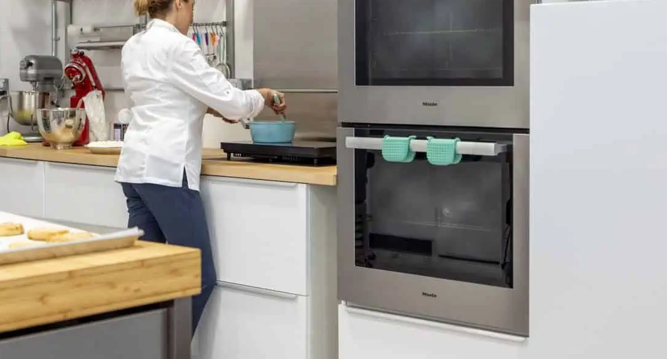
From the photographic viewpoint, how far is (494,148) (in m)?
3.00

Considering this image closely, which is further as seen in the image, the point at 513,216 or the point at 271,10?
the point at 271,10

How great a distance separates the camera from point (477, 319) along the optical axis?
10.2ft

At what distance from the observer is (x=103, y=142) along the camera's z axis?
4.44 metres

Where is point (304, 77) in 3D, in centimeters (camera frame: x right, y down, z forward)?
(-11, -39, 421)

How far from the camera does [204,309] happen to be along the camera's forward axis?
3.82 metres

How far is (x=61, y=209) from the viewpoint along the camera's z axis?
14.3 feet

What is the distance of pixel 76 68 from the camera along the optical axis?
4811 millimetres

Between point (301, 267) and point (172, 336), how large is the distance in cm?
158

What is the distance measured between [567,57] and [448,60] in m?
0.46

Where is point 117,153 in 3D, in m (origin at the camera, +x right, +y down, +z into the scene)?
(-0.84, -0.10, 4.27)

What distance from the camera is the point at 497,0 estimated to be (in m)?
3.04

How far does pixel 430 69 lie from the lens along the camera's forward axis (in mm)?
3204

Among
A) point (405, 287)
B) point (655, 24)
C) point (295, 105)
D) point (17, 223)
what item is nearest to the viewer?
point (17, 223)

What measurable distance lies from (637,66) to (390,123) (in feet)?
2.79

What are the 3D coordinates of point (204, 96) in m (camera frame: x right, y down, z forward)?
(-0.43, -0.28, 3.64)

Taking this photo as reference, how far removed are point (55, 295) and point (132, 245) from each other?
0.96 feet

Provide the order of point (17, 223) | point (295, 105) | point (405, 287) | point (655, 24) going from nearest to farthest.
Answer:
point (17, 223) < point (655, 24) < point (405, 287) < point (295, 105)

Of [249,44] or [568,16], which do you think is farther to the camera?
[249,44]

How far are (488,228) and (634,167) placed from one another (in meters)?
0.55

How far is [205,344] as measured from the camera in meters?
3.85

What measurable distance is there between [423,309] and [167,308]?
1.40 m

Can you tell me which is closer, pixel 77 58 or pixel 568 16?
pixel 568 16
